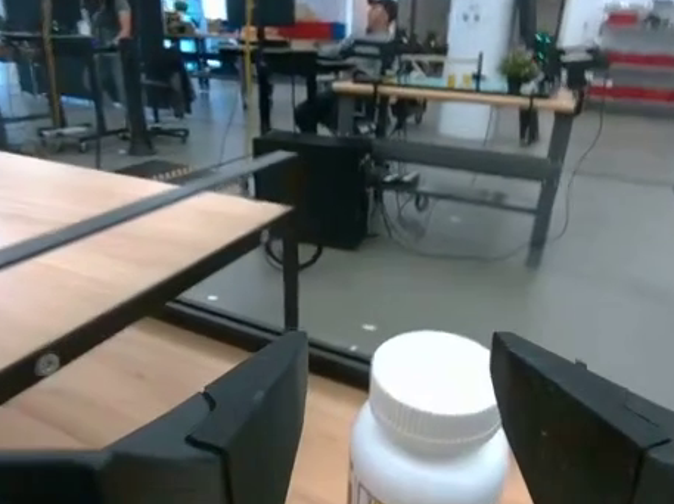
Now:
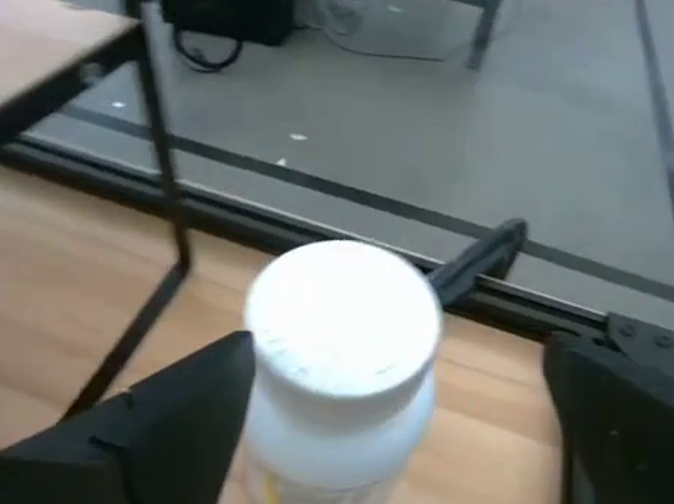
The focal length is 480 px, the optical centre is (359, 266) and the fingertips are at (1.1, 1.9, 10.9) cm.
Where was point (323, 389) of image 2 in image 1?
[422, 409]
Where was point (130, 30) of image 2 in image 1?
[288, 210]
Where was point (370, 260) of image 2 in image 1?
[452, 344]
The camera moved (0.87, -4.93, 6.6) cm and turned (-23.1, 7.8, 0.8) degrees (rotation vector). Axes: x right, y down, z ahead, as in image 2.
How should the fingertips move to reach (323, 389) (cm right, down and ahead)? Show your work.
Match in image 1: (422, 409)
Lens distortion: small
Corrected for the turn = (422, 409) rotated by (23.1, -7.8, -0.8) degrees = (355, 210)
Parallax in y = 210 - 389 = -179 px
Pixels from centre = 210 - 266 = -56 px
Depth = (focal length · move down - pixels from centre · move ahead) / parallax = (480 · (-4.93) - (-56) · 6.6) / (-179) = (-2366.4 - (-369.6)) / (-179) = -1996.8 / (-179) = 11.2 cm
Right of the camera = (x - centre x) · depth / focal length = (323 - 359) · 11.2 / 480 = -0.8 cm
Down from the camera = (y - centre y) · depth / focal length = (389 - 266) · 11.2 / 480 = 2.9 cm
Offset = (right, down, depth) - fingertips = (-0.8, 2.9, 11.2) - (1.1, 1.9, 10.9) = (-1.9, 1.0, 0.3) cm
Between the fingers? maybe
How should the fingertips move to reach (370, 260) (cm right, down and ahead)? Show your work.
Match in image 1: (452, 344)
Lens distortion: small
Corrected for the turn = (452, 344) rotated by (23.1, -7.8, -0.8) degrees = (385, 147)
Parallax in y = 147 - 260 = -113 px
Pixels from centre = 147 - 266 = -119 px
Depth = (focal length · move down - pixels from centre · move ahead) / parallax = (480 · (-4.93) - (-119) · 6.6) / (-113) = (-2366.4 - (-785.4)) / (-113) = -1581 / (-113) = 14.0 cm
Right of the camera = (x - centre x) · depth / focal length = (370 - 359) · 14.0 / 480 = 0.3 cm
Down from the camera = (y - centre y) · depth / focal length = (260 - 266) · 14.0 / 480 = -0.2 cm
Offset = (right, down, depth) - fingertips = (0.3, -0.2, 14.0) - (1.1, 1.9, 10.9) = (-0.8, -2.1, 3.1) cm
Between the fingers? no
